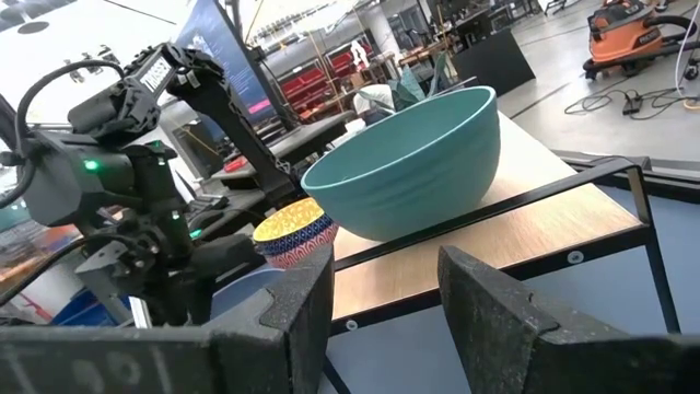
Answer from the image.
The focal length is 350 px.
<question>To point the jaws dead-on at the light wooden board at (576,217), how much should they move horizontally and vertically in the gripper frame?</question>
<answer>To center the light wooden board at (576,217) on the tool axis, the gripper moves 11.9 cm right and 2.7 cm down.</answer>
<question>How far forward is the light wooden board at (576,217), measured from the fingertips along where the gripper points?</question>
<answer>The along-axis distance from the fingertips to the light wooden board at (576,217) works out to 9.3 cm.</answer>
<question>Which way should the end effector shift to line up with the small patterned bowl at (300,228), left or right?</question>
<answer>The small patterned bowl at (300,228) lies to the gripper's left.</answer>
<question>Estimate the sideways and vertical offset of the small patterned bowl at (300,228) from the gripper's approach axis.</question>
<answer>The in-plane displacement from the gripper axis to the small patterned bowl at (300,228) amounts to 8.6 cm left and 14.6 cm down.</answer>
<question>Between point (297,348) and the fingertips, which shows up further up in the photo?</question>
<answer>The fingertips are further up in the photo.</answer>
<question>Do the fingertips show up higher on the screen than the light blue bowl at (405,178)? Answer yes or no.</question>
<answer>No.</answer>
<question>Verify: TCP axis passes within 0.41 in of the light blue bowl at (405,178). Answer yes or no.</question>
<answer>no</answer>
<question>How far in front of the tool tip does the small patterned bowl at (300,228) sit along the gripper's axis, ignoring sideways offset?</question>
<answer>Projected onto the approach axis, the distance from the fingertips to the small patterned bowl at (300,228) comes to 33.0 cm.</answer>
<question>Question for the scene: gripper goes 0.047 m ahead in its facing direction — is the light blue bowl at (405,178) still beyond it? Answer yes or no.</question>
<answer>yes</answer>
